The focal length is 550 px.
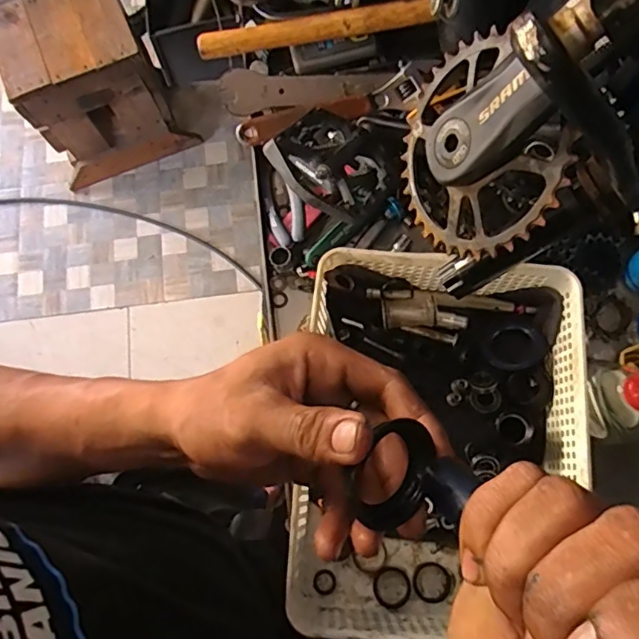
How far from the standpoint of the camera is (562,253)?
56.9 centimetres

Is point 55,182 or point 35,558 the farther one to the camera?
point 55,182

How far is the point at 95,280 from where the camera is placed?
5.015 ft

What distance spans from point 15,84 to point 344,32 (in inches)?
36.18

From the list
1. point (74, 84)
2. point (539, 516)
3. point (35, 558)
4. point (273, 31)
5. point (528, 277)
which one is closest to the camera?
point (539, 516)

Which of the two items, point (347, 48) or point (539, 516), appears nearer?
point (539, 516)

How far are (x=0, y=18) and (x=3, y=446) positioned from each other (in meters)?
1.283

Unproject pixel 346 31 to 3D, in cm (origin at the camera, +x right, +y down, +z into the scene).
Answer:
(3.0, -31.9, 60.5)

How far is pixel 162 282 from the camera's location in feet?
4.909

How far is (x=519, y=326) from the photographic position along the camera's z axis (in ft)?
1.841

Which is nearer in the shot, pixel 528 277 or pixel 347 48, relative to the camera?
pixel 528 277

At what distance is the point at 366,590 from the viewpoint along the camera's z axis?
0.516 m

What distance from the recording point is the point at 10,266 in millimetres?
1533

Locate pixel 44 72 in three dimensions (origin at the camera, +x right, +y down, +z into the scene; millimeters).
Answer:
(-599, -540, 1210)

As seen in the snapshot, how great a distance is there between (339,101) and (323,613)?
51.1 cm

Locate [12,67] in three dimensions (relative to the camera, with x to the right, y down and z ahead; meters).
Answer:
(-0.674, -0.556, 1.221)

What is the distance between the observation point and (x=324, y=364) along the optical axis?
0.277m

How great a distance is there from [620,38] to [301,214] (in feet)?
1.374

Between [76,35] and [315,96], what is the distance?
2.941 feet

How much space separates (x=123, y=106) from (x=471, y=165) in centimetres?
127.6

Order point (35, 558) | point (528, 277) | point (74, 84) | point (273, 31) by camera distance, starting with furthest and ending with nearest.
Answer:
1. point (74, 84)
2. point (273, 31)
3. point (528, 277)
4. point (35, 558)

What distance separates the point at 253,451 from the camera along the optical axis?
258 mm

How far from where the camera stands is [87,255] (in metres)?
1.541
